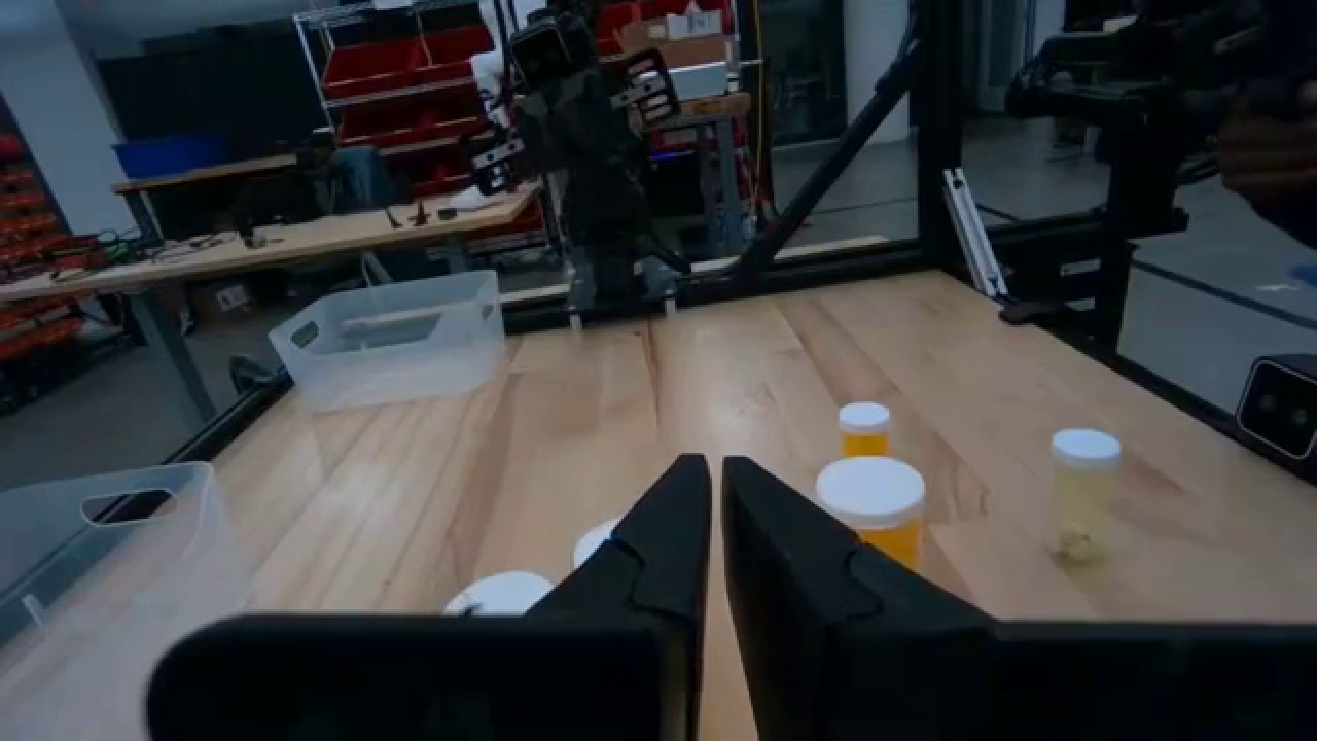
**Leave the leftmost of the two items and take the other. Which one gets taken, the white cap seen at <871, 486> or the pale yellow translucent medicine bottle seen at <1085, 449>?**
the pale yellow translucent medicine bottle

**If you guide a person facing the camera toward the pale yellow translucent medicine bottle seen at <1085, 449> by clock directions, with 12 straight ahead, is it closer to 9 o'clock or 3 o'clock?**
9 o'clock

